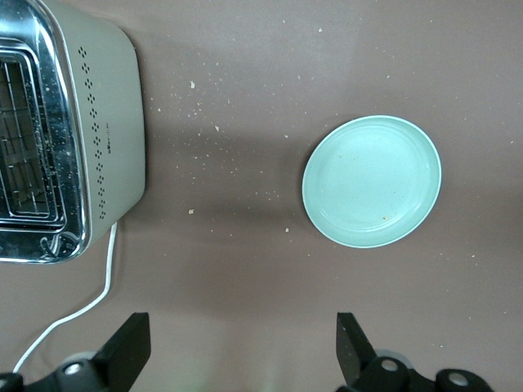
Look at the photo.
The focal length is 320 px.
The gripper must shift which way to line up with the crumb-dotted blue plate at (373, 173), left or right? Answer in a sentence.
Compared with the jaws, the crumb-dotted blue plate is off to the right.

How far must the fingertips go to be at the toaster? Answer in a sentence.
The distance separating the toaster from the fingertips is 22.0 cm.

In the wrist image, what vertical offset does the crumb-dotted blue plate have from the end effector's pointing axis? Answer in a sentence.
From the hand camera's perspective, the crumb-dotted blue plate is offset from the gripper centerline by 7.4 cm up.

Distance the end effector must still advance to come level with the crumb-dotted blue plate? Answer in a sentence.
In the gripper's forward direction, the gap from the tips to the crumb-dotted blue plate measures 31.1 cm.

